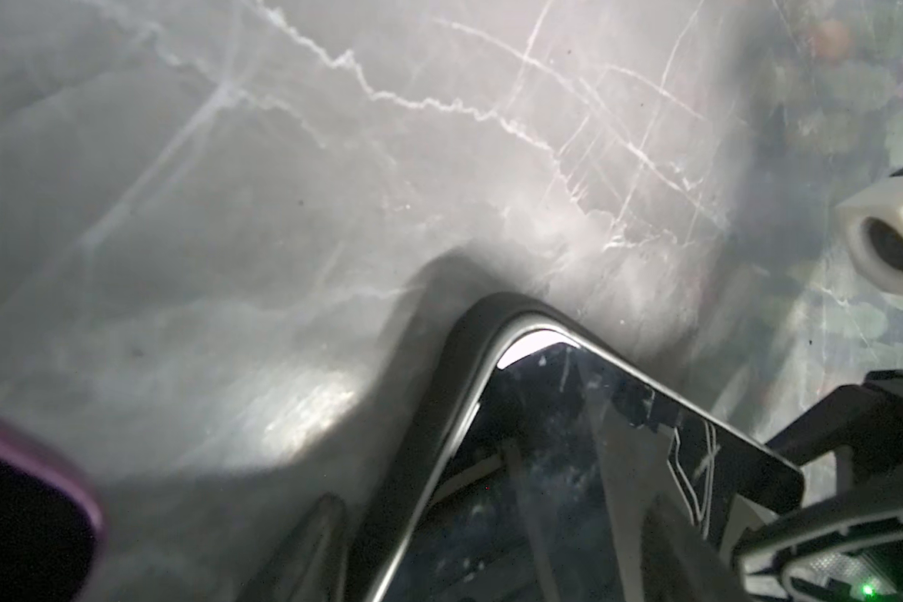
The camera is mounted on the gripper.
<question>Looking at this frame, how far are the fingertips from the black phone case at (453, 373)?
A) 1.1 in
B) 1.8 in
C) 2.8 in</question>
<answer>A</answer>
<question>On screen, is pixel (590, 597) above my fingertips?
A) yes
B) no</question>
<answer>B</answer>
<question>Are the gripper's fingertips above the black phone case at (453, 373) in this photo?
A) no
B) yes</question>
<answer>A</answer>
